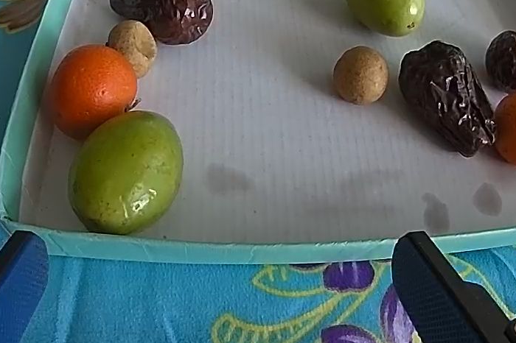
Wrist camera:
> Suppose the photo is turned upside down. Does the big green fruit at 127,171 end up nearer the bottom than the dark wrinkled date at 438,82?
No.
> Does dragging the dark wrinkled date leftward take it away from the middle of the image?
No.
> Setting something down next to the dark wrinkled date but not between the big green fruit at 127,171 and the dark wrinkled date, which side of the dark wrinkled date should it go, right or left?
Right.
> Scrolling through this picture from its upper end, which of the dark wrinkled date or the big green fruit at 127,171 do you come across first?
The dark wrinkled date.
